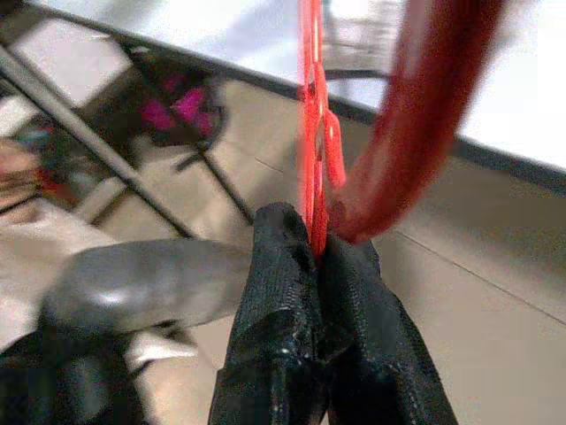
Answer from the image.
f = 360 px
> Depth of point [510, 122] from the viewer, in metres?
0.155 m
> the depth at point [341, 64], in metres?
0.203 m
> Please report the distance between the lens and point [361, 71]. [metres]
0.196 m
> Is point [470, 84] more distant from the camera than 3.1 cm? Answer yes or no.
yes
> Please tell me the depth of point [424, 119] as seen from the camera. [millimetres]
69 mm
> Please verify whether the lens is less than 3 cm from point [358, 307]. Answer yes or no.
no
